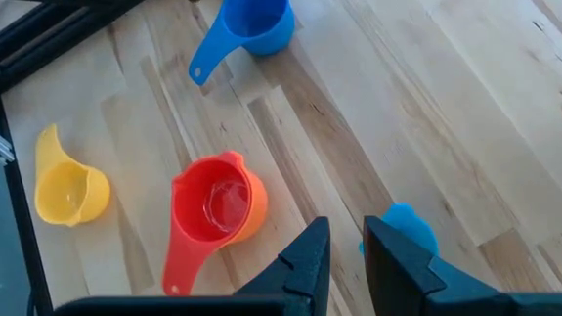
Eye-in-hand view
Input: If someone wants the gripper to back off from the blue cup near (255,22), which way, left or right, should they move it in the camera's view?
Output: Right.
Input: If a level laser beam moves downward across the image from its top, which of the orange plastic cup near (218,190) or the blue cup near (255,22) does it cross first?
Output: The blue cup.
